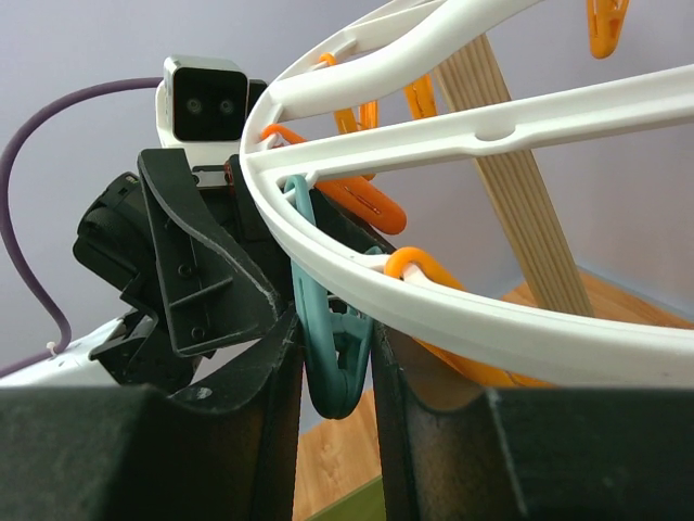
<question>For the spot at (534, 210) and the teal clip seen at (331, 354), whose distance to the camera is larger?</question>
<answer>spot at (534, 210)</answer>
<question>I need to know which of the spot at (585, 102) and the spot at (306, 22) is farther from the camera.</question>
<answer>spot at (306, 22)</answer>
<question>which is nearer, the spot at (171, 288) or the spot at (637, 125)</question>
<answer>spot at (637, 125)</answer>
